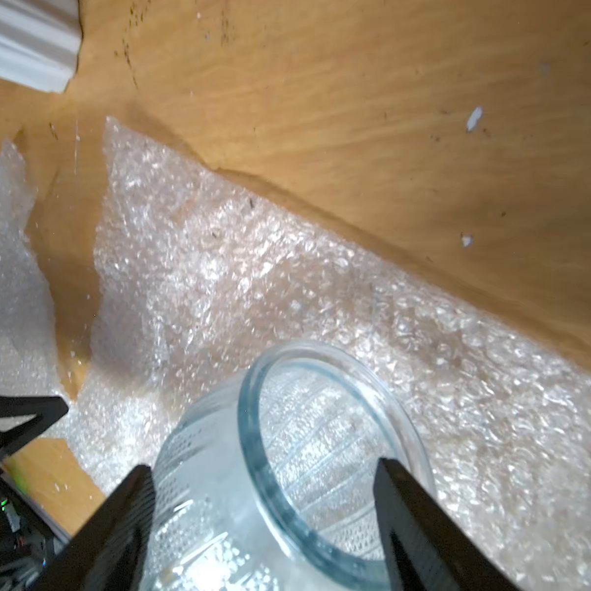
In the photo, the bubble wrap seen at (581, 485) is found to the right of the gripper.
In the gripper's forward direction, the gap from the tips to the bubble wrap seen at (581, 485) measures 2.1 centimeters.
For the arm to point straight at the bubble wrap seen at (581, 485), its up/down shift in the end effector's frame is 3.0 centimeters down.
